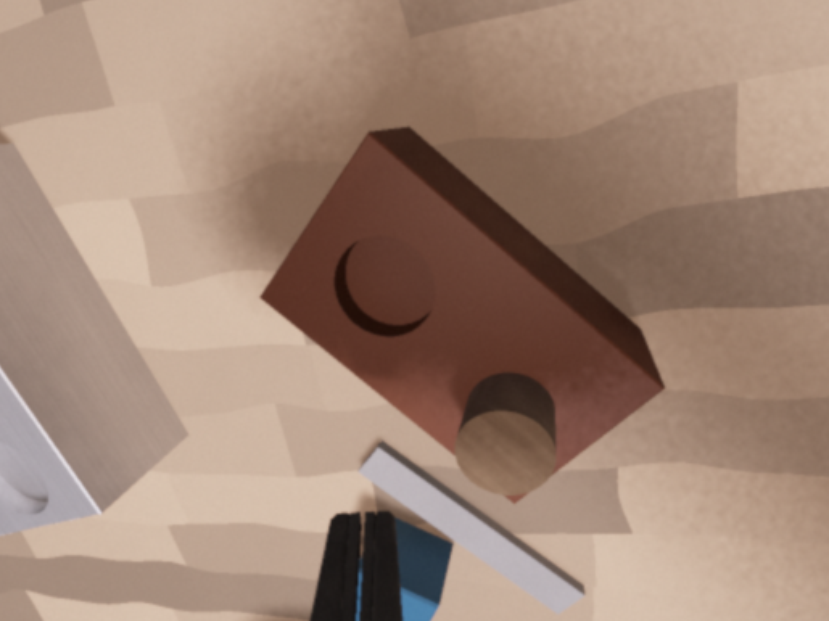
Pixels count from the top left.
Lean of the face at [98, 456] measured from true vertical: 0 degrees
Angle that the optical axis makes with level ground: 66 degrees
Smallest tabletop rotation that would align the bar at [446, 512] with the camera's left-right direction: 34 degrees
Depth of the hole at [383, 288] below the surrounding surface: 0.009 metres
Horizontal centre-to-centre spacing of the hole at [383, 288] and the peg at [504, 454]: 0.047 metres
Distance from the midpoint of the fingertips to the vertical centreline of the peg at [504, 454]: 0.028 metres
